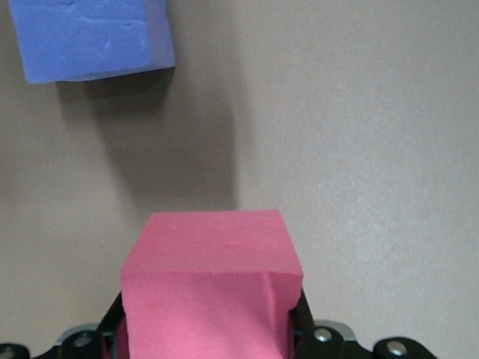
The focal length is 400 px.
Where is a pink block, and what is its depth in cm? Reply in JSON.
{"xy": [212, 279], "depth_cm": 12.3}
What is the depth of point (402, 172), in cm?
24.1
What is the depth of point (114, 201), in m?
0.251
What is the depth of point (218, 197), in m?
0.248
